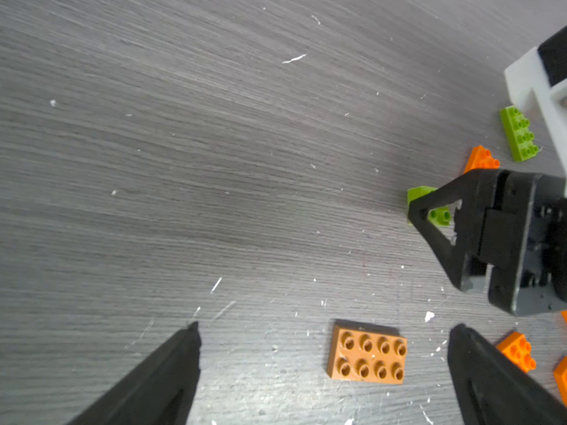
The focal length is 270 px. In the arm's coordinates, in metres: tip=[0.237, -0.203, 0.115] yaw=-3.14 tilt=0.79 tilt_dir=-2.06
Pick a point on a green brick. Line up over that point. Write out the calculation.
Green brick: pixel (520, 137)
Going straight down, the gripper lands at: (255, 300)
Offset right in the image ~ 0.303 m
Offset up in the image ~ 0.157 m
Image right, in the arm's axes = (cos(yaw), sin(yaw)) = (cos(-3.14), sin(-3.14)) = (-1.000, -0.002)
Image up, in the arm's axes = (-sin(yaw), cos(yaw)) = (0.002, -1.000)
Move = offset right * image right + offset up * image up = 0.303 * (-1.000, -0.002) + 0.157 * (0.002, -1.000) = (-0.303, -0.158) m
Target = tip + move = (0.237, -0.203) + (-0.303, -0.158) = (-0.066, -0.361) m
Distance to move = sqrt((-0.303)**2 + (-0.158)**2) = 0.342 m
Lined up before moving (within 0.02 m)? 0.342 >= 0.02, so no
